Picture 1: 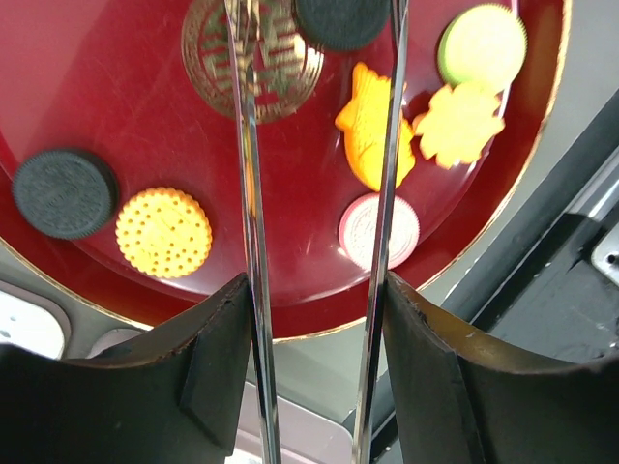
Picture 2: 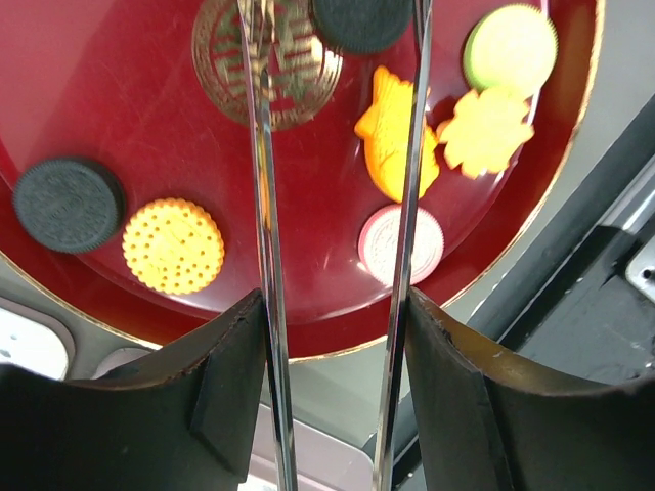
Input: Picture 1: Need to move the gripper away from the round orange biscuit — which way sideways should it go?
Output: Right
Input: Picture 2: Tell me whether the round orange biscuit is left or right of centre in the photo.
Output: Left
